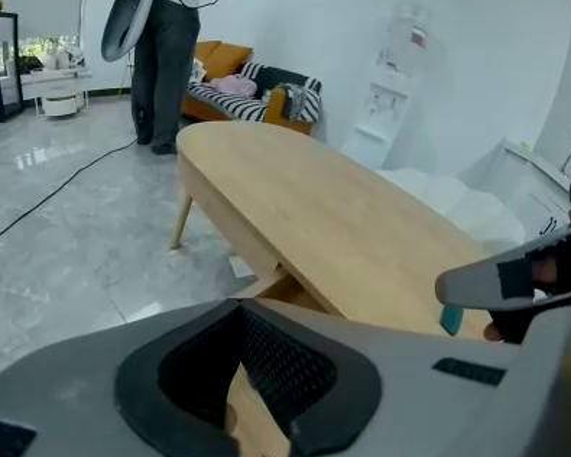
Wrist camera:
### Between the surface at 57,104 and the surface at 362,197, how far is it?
About 222.0 centimetres.

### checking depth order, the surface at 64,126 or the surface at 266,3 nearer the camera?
The surface at 64,126.

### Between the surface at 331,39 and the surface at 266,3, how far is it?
About 68.2 centimetres.

